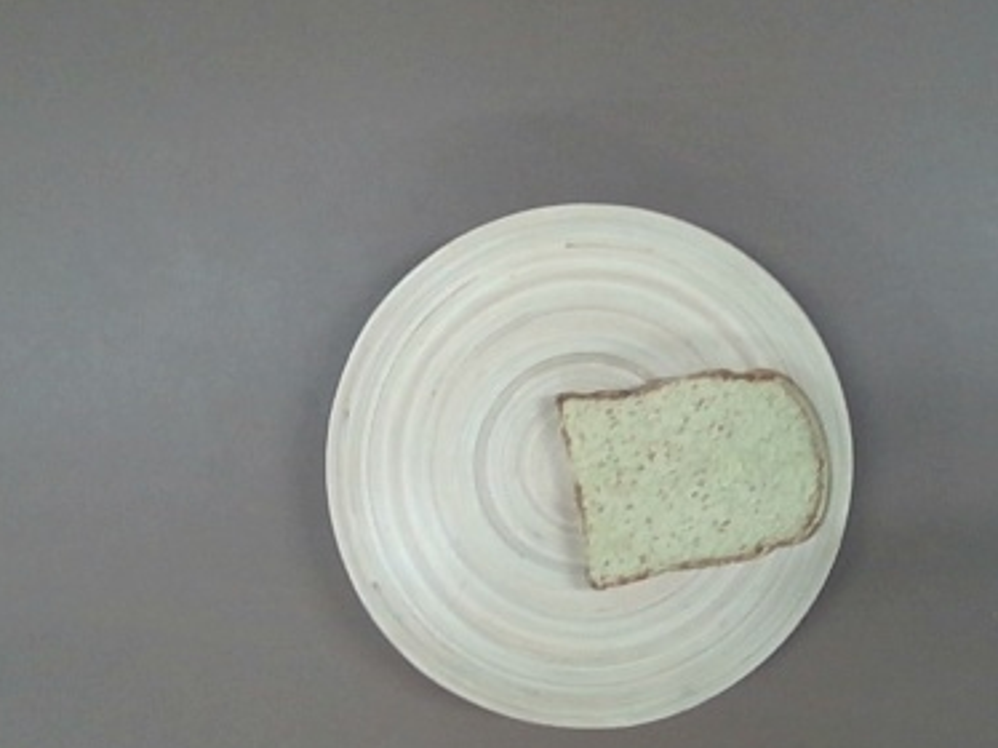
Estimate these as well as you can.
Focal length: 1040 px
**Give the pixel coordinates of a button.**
There isn't a button in this view.

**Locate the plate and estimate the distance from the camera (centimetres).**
column 449, row 495, 62.2 centimeters

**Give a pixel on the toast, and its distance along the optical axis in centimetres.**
column 695, row 479, 59.3 centimeters

